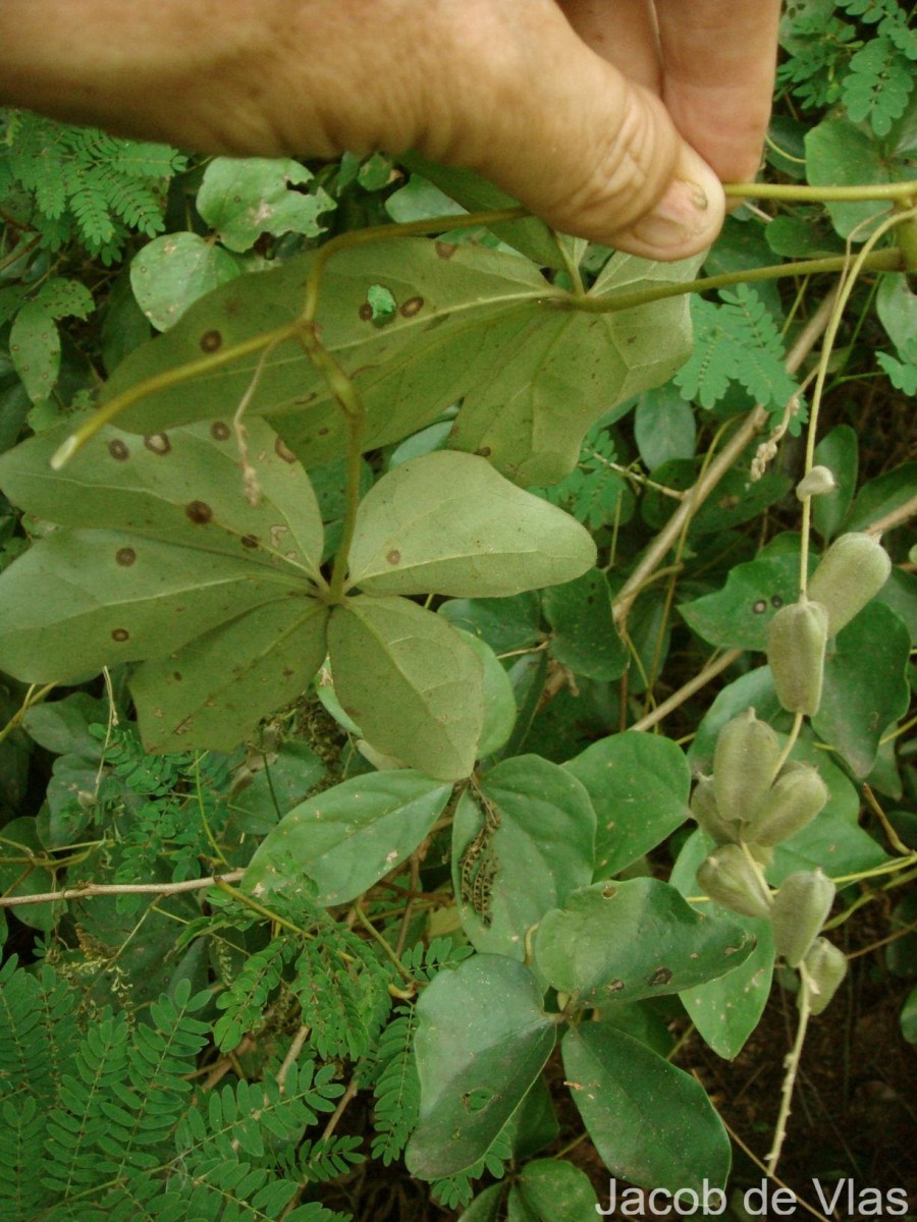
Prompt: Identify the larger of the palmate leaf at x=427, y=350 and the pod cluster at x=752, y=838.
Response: The palmate leaf.

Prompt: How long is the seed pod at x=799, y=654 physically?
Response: Roughly 2.0 centimeters.

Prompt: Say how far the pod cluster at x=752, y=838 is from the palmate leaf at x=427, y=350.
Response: Roughly 10.7 centimeters.

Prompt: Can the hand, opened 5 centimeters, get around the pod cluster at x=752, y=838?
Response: Yes.

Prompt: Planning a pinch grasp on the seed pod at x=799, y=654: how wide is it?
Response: Roughly 0.9 centimeters.

